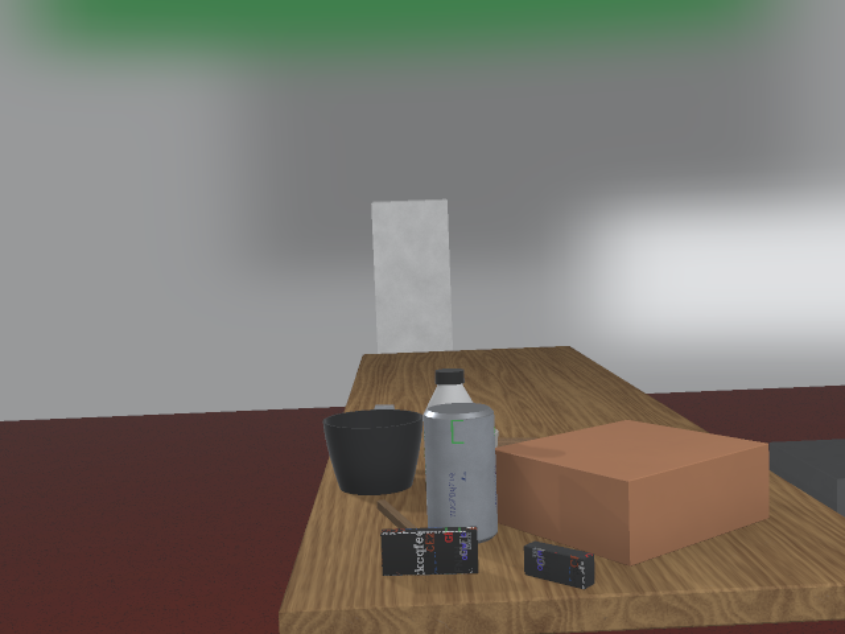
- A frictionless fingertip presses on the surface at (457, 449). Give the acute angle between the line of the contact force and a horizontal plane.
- ~0 deg
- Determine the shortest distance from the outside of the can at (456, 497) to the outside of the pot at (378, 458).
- ~12.7 centimeters
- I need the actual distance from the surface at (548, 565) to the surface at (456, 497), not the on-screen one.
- ~12.4 centimeters
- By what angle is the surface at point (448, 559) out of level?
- ~90 deg
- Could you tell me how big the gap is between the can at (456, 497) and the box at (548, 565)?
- ~8.3 centimeters
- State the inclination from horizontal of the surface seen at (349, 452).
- ~80 deg
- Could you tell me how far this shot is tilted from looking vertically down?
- ~85 deg
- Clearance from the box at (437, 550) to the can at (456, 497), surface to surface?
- ~5.9 centimeters
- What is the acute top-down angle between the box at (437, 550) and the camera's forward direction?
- ~88 deg
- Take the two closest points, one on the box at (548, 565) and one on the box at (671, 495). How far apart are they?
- ~5.2 centimeters
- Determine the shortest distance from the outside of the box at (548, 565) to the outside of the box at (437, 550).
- ~3.8 centimeters
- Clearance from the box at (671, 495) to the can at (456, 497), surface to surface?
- ~1.6 centimeters
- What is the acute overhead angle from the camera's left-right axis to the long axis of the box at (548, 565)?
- ~41 deg
